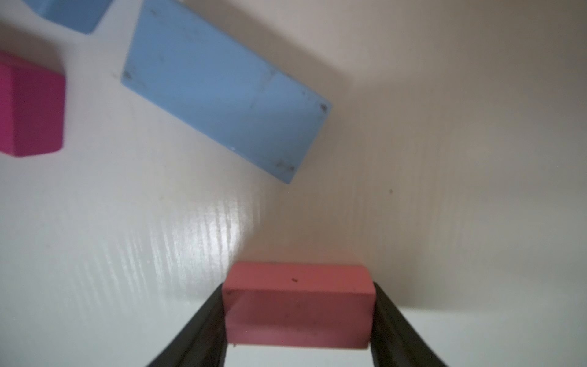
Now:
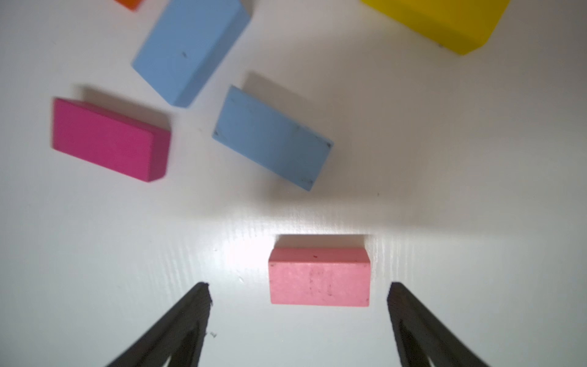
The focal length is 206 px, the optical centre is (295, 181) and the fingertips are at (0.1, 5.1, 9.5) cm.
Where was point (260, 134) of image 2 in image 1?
[207, 81]
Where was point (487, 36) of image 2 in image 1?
out of view
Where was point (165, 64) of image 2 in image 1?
out of view
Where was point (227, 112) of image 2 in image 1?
[145, 34]
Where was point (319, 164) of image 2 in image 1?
[306, 139]
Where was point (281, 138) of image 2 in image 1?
[242, 90]
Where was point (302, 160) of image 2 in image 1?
[278, 131]
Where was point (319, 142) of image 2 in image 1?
[307, 101]
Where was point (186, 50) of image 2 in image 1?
out of view
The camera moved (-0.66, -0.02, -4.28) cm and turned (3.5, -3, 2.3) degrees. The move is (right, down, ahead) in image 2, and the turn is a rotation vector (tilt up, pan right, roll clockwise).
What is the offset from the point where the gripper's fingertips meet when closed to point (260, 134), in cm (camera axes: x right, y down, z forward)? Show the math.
In image 1: (207, 81)
Lens distortion: small
With the camera's turn undone = (207, 81) rotated by (-3.5, 3, -2.3) degrees = (218, 101)
Parallax in x = 218 - 260 = -42 px
Pixels from centre = 218 - 295 = -77 px
Depth = (focal length × move right - pixels from centre × move ahead) / parallax = (206 × (-0.66) - (-77) × (-4.28)) / (-42) = (-135.96 - 329.56) / (-42) = -465.52 / (-42) = 11.1 cm
Right of the camera ≈ -1.8 cm
Down from the camera ≈ -2.4 cm
Offset = (right, down, depth) - fingertips = (-1.8, -2.4, 11.1) - (0.1, 5.1, 9.5) = (-1.9, -7.5, 1.6) cm
If I closed now, would that point be between the fingertips? no
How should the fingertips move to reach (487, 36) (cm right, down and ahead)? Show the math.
In image 1: out of view, so can't triangulate
Depth by eye ≈ 9.5 cm
Right of the camera ≈ 8.9 cm
Down from the camera ≈ -6.3 cm
Offset = (right, down, depth) - fingertips = (8.9, -6.3, 9.5) - (0.1, 5.1, 9.5) = (8.8, -11.4, 0.0) cm
If I closed now, would that point be between the fingertips? no
